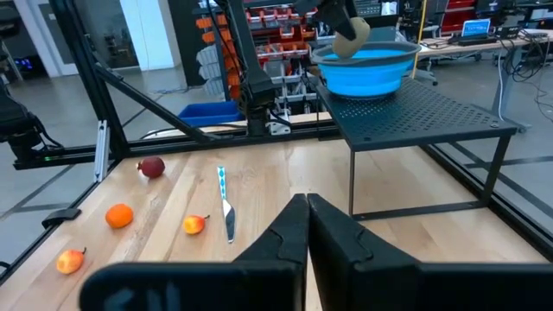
Q: the point at [397, 187] vs the point at [3, 191], which is further away
Use a full sentence.
A: Of the point at [397, 187] and the point at [3, 191], the more distant from the viewpoint is the point at [3, 191].
Q: Tell me which of the point at [278, 123] and the point at [436, 198] sits nearer to the lens. Use a full sentence.
A: In this photo, of the point at [278, 123] and the point at [436, 198], the one closer to the camera is the point at [436, 198].
Q: From where this photo was taken, how far away is the point at [529, 132] (metres)? Use a full sentence.
A: The depth at the point at [529, 132] is 2.34m.
